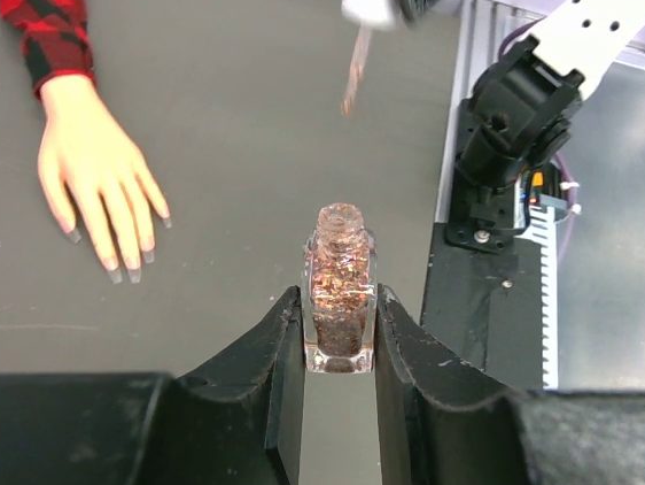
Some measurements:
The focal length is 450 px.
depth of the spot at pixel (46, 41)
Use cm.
42.8 centimetres
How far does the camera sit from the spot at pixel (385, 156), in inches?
19.0 inches
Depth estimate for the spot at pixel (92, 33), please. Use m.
0.513 metres
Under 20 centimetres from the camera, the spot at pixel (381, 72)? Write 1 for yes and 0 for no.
0
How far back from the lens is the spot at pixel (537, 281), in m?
0.430 metres
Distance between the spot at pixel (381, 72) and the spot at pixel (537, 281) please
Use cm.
30.2 centimetres
